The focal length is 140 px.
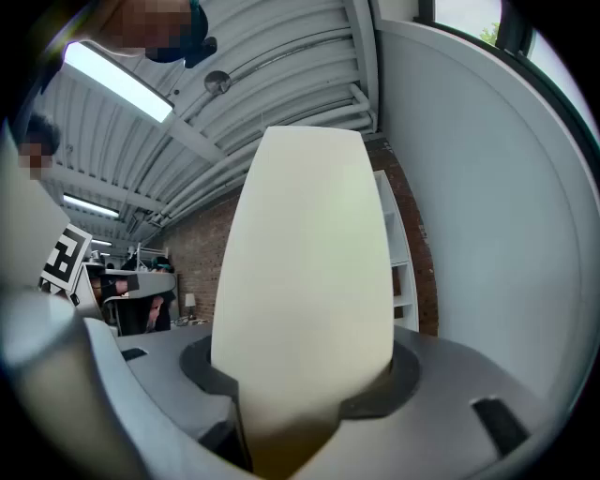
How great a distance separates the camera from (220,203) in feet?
6.284

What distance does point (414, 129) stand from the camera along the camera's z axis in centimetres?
76.1

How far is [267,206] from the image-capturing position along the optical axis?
76 millimetres

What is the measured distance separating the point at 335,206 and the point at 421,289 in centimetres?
138.4

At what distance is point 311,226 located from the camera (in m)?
0.072

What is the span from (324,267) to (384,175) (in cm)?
113.2

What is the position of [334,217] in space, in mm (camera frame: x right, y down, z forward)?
(18, -12, 74)

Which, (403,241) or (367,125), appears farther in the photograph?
(367,125)

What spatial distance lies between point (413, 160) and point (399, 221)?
26.38 inches

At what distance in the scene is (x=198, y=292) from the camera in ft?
5.786

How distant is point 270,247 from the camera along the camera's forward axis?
6.8 centimetres

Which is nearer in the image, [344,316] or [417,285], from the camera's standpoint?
[344,316]

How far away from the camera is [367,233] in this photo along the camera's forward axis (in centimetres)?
7.1

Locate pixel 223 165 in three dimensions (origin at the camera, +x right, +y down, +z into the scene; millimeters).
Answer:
(-867, -834, 1380)

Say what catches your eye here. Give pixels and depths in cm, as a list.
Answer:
- panel (309, 280): 6.3 cm

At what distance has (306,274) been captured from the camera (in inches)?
2.51

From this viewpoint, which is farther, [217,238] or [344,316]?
[217,238]

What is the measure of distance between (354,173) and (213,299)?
2.131 m
